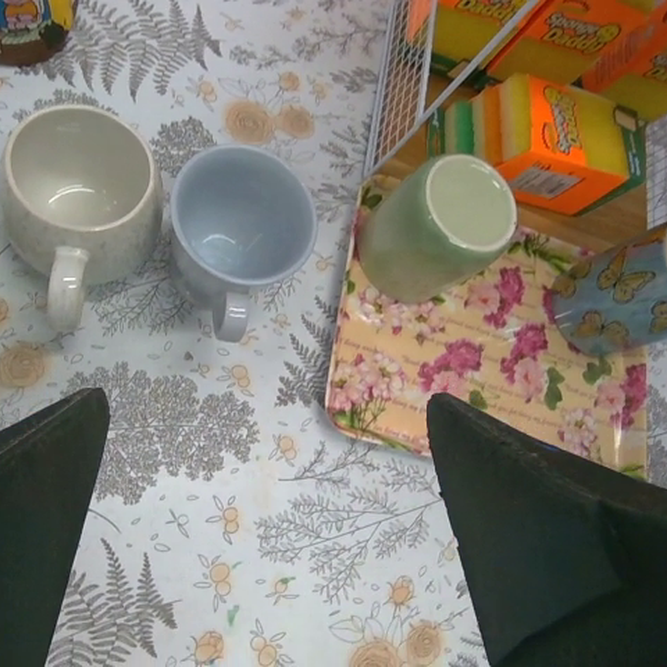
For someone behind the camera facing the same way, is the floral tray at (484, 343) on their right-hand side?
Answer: yes
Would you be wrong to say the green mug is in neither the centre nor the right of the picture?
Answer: yes
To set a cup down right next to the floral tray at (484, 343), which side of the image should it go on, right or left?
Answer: right
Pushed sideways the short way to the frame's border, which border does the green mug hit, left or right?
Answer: right
